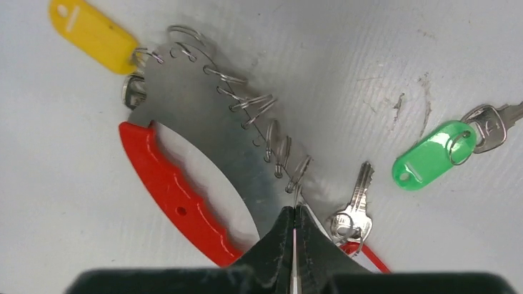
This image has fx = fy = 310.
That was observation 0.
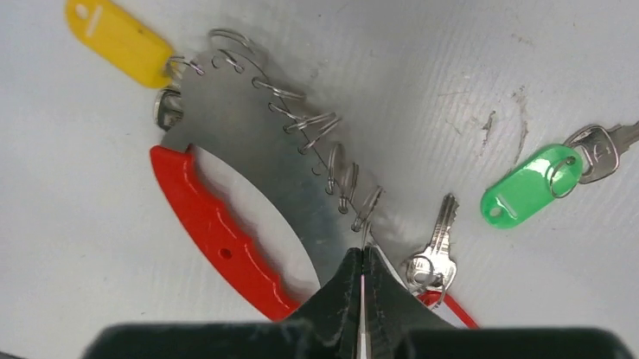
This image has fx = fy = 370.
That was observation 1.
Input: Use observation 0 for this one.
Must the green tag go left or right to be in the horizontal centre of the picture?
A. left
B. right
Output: A. left
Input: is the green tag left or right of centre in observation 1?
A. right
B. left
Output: A. right
